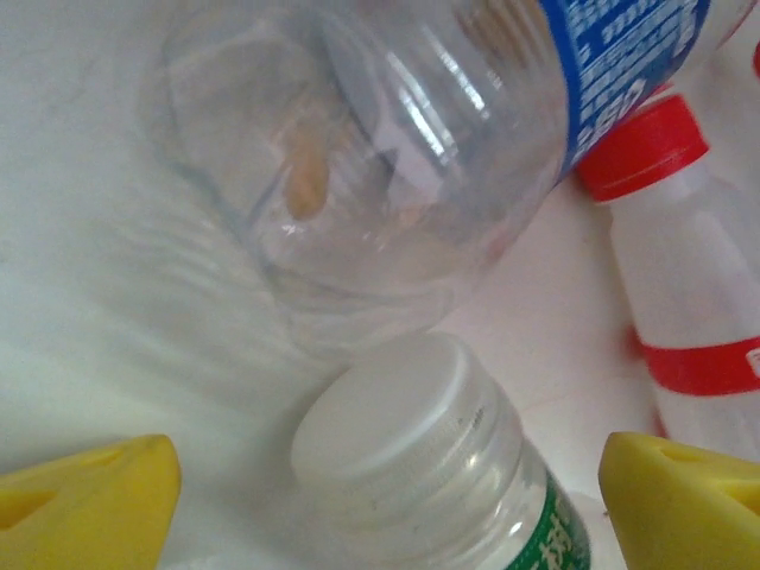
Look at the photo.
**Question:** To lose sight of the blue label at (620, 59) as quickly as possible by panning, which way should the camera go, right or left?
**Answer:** left

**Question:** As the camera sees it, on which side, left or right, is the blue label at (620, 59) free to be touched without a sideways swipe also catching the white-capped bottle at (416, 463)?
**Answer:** right

